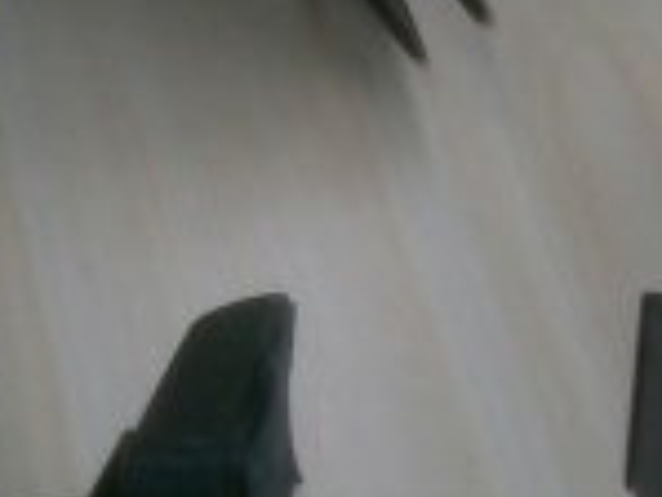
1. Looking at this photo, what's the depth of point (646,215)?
Point (646,215) is at a depth of 0.239 m.
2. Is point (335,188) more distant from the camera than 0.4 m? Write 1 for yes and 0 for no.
0
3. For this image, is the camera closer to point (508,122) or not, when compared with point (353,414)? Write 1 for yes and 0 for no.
0
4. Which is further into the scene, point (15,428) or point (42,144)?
Checking point (15,428) against point (42,144), the farther from the camera turns out to be point (42,144).
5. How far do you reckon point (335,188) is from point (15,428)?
Measured in 3D, the distance from point (335,188) to point (15,428) is 0.087 m.
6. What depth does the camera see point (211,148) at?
Point (211,148) sits 0.220 m from the camera.
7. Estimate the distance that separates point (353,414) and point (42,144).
The actual distance between point (353,414) and point (42,144) is close to 0.088 m.
